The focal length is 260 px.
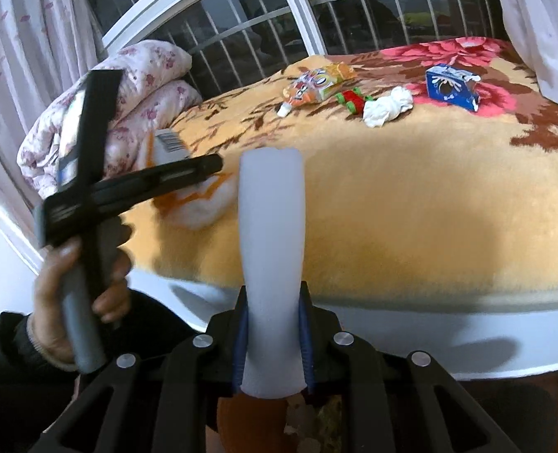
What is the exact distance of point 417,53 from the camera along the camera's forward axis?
48.5cm

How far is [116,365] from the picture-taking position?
6.0 centimetres

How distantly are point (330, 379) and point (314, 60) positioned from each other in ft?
2.476

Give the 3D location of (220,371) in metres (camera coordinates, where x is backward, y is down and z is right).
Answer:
(-0.068, 0.045, -0.018)

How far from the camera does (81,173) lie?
0.113 metres

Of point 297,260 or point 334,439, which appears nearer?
point 297,260

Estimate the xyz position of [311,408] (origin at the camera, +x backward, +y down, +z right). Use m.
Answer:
(-0.433, 0.384, 0.071)

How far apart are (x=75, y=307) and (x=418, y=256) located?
0.711 ft

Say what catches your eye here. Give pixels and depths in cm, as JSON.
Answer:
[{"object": "orange bin", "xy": [272, 439], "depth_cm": 36.8}]

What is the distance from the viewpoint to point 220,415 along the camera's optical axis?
29.5 centimetres

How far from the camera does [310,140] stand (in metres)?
0.307

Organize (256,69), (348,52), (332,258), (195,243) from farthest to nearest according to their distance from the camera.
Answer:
1. (256,69)
2. (348,52)
3. (195,243)
4. (332,258)

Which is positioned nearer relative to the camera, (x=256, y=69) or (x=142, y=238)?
(x=142, y=238)

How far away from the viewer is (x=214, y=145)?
0.419 meters

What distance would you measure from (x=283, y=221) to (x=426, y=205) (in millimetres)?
105

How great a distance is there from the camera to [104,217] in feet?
0.411

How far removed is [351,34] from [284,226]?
2.835 ft

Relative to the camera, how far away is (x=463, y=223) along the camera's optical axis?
0.126 meters
